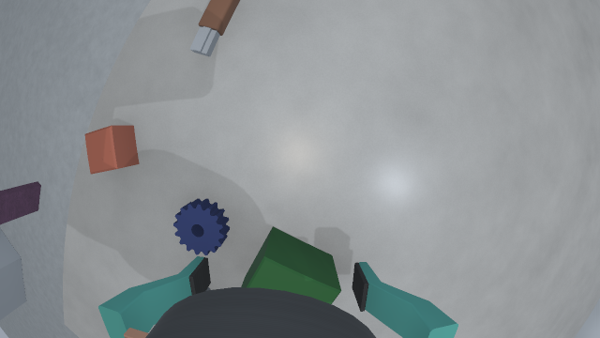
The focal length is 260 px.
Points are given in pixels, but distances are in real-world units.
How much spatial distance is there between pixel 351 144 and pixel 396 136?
1.10 inches

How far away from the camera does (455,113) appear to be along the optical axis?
5.52 inches

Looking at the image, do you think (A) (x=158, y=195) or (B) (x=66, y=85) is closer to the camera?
(A) (x=158, y=195)

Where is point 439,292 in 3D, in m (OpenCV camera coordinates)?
(0.105, 0.093, 0.158)

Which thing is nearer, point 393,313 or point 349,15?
point 393,313

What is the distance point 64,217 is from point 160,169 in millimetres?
1566

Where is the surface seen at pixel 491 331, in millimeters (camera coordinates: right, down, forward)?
(192, 163, 167)

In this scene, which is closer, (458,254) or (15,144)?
(458,254)

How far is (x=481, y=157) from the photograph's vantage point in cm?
14.4

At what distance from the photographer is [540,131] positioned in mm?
141

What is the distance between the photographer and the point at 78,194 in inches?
5.82

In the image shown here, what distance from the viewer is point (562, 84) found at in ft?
0.441

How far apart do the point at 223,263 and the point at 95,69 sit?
1.339 metres

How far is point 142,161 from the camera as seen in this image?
0.144m

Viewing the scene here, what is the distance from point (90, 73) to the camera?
908 mm

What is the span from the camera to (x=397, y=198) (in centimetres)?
14.7

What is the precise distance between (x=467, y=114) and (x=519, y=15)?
0.117 metres
